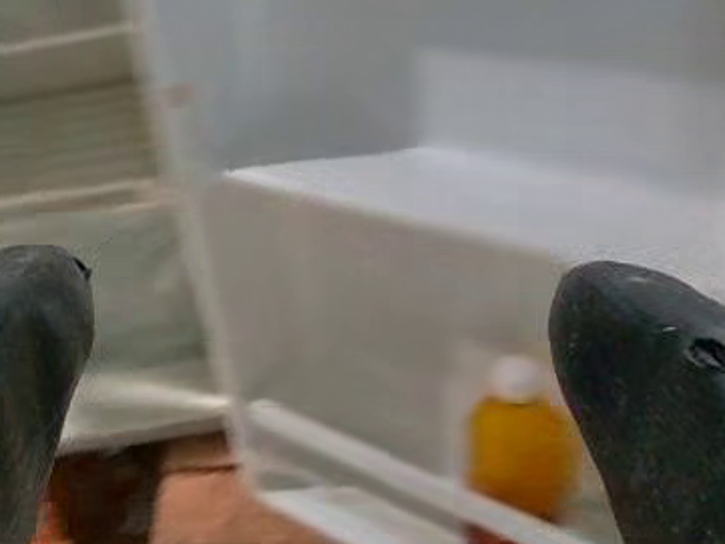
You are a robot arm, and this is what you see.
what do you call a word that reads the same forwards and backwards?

a palindrome

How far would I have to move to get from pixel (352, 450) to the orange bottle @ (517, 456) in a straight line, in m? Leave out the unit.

0.132

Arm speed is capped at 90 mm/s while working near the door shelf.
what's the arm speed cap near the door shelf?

It's capped at 90 mm/s.

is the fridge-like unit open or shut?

It's open, with the inside of the door and the shelves showing.

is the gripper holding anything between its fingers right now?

no, nothing gripped

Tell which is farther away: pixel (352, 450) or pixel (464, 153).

pixel (352, 450)

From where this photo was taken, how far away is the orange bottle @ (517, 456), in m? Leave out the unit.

0.579

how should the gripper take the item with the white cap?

Close gently around the middle of its body and lift it clear of the rail before pulling it out.

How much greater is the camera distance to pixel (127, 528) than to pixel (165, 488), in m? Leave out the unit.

0.139

